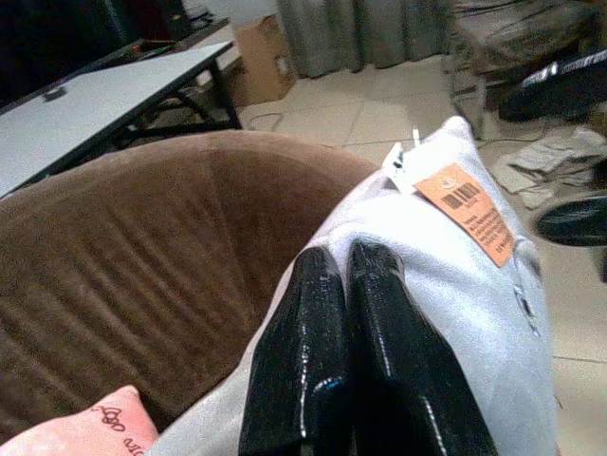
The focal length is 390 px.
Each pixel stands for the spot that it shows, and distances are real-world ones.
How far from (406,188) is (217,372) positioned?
564 millimetres

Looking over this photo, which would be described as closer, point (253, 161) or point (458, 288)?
point (458, 288)

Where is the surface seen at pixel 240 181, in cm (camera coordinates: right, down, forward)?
(-10.0, -7.0, 57.4)

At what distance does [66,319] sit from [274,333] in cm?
55.1

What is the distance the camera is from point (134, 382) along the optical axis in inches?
21.71

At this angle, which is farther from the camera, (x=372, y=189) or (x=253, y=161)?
(x=253, y=161)

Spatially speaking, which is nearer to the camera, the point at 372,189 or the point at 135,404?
the point at 372,189

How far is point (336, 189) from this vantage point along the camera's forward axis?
0.543 meters

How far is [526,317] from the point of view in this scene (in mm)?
145

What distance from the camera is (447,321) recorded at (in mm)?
106

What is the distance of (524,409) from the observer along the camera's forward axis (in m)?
0.111

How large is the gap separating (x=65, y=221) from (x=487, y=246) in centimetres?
55.6

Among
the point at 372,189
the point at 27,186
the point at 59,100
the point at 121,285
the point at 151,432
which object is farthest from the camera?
the point at 59,100

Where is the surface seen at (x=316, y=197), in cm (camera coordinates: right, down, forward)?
(1.2, -4.5, 54.7)

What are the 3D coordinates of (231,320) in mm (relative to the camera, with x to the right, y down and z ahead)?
(-121, 145, 618)

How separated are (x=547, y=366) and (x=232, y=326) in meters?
0.534

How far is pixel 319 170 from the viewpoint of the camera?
0.555 m

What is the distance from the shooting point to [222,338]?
617 millimetres

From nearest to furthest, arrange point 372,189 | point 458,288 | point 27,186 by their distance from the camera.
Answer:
point 458,288 < point 372,189 < point 27,186

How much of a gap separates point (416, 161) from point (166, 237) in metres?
0.465

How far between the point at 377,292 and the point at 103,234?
0.558 meters

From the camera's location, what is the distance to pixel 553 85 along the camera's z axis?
193 millimetres

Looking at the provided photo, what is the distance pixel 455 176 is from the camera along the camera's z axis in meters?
0.182
